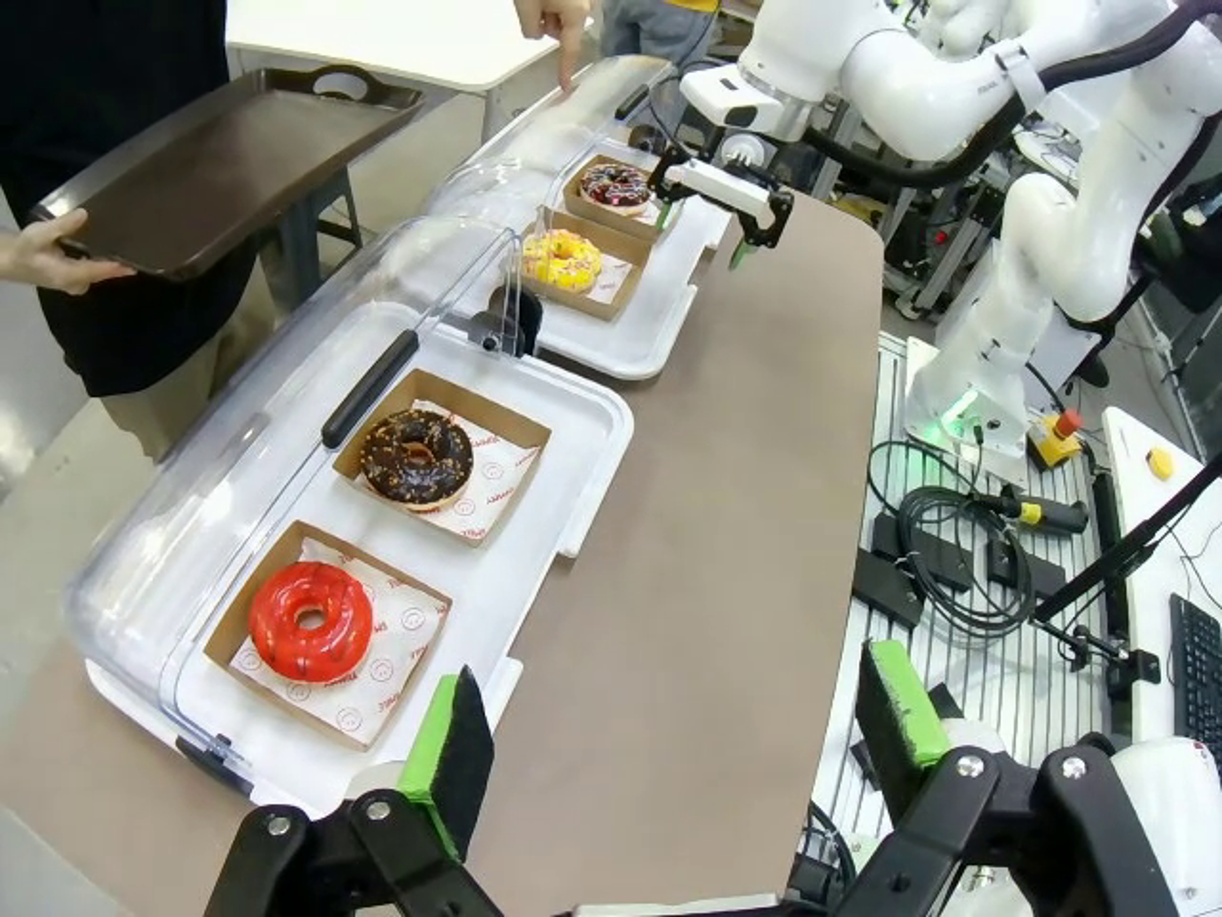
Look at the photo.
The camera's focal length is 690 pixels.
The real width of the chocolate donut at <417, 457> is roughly 93mm.
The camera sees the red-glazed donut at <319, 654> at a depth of 438mm.
